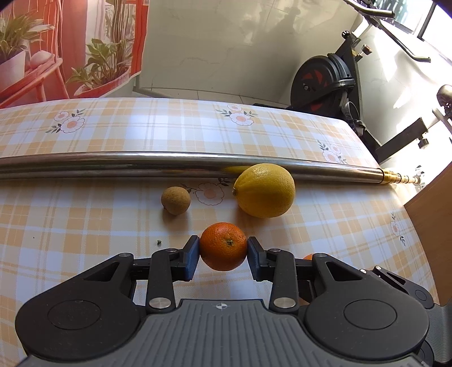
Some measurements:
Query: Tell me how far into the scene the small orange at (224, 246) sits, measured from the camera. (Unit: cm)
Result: 12.9
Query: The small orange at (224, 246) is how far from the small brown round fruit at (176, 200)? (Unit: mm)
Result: 82
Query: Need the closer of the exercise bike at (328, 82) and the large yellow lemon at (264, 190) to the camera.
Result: large yellow lemon
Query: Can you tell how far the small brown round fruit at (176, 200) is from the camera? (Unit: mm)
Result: 193
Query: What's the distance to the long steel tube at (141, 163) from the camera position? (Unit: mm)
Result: 203
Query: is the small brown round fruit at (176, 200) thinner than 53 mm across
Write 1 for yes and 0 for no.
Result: 1
